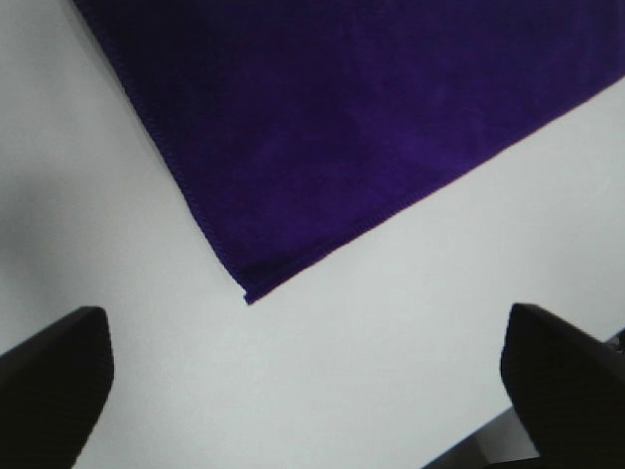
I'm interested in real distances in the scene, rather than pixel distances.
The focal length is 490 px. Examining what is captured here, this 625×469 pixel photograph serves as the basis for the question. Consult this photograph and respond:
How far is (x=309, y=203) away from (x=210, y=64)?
0.253 feet

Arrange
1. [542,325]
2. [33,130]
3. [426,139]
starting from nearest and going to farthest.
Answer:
1. [542,325]
2. [33,130]
3. [426,139]

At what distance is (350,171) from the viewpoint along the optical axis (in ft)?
0.793

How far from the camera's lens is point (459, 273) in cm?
27.7

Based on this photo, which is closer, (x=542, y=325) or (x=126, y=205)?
(x=542, y=325)

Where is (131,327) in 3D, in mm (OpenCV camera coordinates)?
(-80, 41, 218)

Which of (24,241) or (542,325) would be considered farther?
(24,241)

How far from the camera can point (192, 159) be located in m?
0.214

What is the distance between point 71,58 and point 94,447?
0.167 m

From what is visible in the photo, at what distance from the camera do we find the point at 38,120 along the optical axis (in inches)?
7.58

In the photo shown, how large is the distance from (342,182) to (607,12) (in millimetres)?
187

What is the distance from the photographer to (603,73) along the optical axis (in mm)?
285

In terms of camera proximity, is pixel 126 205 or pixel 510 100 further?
pixel 510 100

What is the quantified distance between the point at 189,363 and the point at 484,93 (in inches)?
8.04

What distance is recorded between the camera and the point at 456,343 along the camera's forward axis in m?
0.286

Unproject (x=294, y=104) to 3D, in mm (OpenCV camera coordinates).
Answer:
(-9, -61, 226)

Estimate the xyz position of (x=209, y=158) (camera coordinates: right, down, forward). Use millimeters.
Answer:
(-46, -34, 216)

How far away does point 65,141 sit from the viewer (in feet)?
0.646

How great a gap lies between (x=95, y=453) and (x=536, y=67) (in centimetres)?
29.3

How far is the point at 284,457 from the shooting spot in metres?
0.261

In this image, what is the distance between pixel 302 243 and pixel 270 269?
0.020m

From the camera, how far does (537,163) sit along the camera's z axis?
0.927 feet

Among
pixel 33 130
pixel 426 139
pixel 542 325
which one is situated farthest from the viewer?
pixel 426 139
